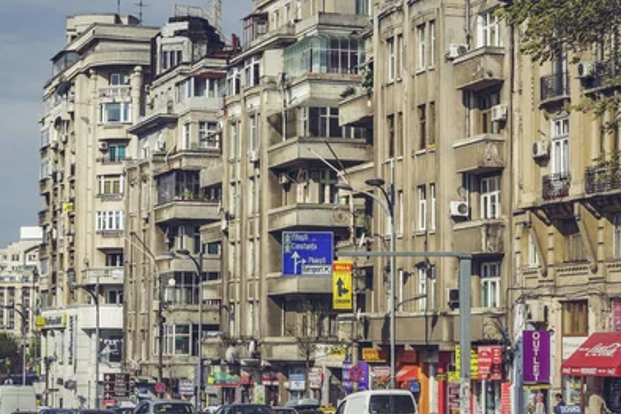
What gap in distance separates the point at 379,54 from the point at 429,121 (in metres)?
5.49

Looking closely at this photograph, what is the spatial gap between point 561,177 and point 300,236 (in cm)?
1047

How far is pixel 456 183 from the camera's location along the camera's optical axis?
2519 inches

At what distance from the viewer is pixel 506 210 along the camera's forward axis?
200 ft

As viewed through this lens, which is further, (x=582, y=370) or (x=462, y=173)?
(x=462, y=173)

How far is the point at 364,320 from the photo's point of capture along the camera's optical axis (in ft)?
234

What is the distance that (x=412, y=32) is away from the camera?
66.8 m

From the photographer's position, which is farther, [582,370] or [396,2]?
[396,2]

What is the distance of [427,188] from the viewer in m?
65.9

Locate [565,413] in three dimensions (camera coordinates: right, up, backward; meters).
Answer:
(7.55, -6.13, -50.73)

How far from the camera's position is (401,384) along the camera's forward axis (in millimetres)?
69583

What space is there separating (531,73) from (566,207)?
5405 millimetres

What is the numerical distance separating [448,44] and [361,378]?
13.6 meters

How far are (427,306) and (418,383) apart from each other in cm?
341

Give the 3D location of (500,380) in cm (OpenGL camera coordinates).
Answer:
(676, -618, -6095)

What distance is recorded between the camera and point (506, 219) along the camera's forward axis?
200ft

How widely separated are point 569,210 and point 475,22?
10297 millimetres

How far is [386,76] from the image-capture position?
6951 centimetres

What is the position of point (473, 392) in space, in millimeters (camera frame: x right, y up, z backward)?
(6077, -6929, -63791)

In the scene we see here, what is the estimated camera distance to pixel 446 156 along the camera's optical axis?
64053 millimetres

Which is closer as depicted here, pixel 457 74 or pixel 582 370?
pixel 582 370
